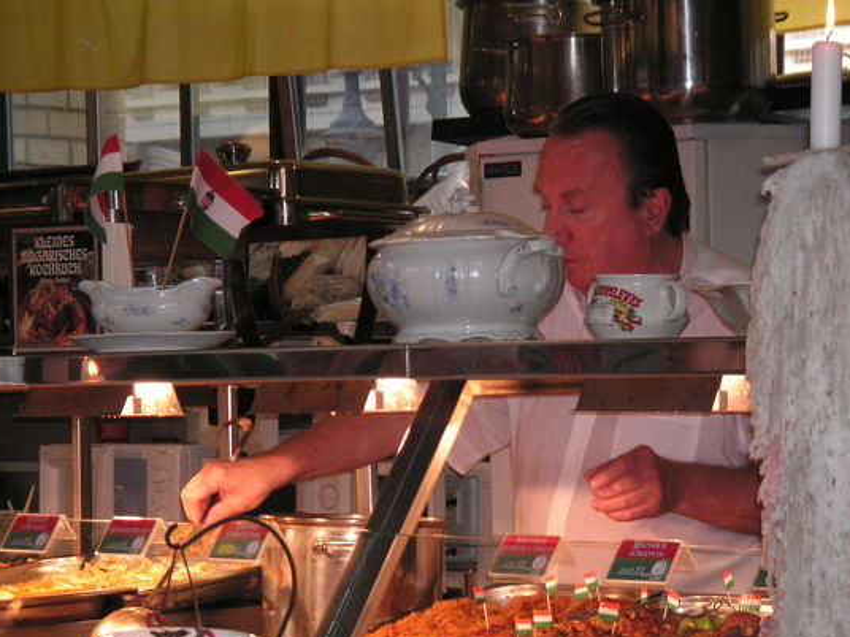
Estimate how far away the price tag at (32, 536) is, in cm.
442.0
